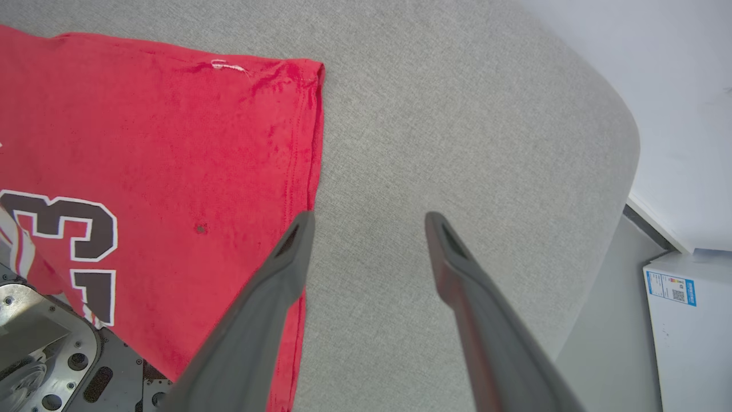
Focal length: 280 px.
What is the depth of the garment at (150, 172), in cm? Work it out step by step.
Actual span ~ 24.2 cm
Edges: (130, 345), (166, 45)
Apparent span = sqrt((166 - 130)**2 + (345 - 45)**2) = 302 px
Distance from the camera = focal length * actual span / apparent span = 280 * 24.2 / 302 = 22.4 cm
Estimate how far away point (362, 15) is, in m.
0.260
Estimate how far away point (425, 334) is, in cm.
27.0
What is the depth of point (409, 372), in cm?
27.0
